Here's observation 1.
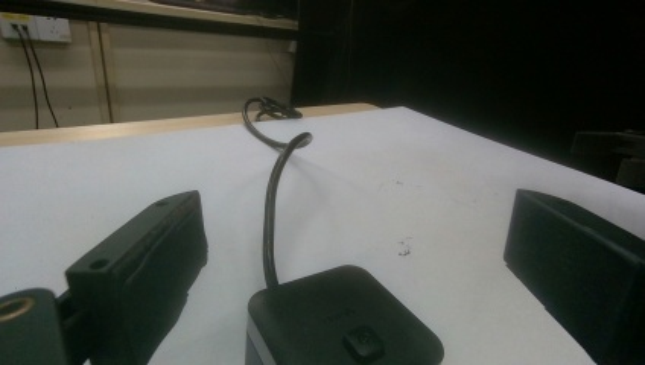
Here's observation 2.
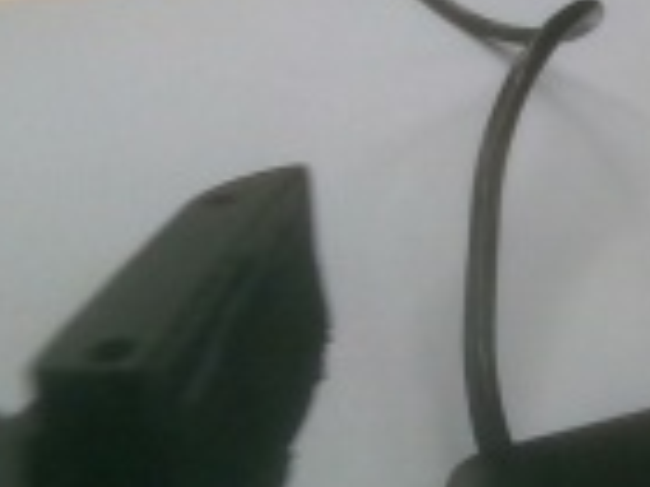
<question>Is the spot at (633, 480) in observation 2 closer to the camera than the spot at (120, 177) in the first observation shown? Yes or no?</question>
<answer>yes</answer>
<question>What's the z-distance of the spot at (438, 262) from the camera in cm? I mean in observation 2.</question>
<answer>28.7 centimeters</answer>
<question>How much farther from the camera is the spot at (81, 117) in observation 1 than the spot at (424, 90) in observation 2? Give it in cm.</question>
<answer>90.3 centimeters</answer>
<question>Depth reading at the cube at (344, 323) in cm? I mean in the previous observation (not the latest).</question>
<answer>12.5 centimeters</answer>
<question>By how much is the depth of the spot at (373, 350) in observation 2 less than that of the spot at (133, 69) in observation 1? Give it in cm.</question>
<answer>107.4 centimeters</answer>
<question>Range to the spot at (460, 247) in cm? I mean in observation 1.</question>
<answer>29.1 centimeters</answer>
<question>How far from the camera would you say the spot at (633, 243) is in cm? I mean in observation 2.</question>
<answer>29.8 centimeters</answer>
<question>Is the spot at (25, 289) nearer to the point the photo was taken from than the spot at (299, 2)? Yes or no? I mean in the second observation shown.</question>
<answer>yes</answer>
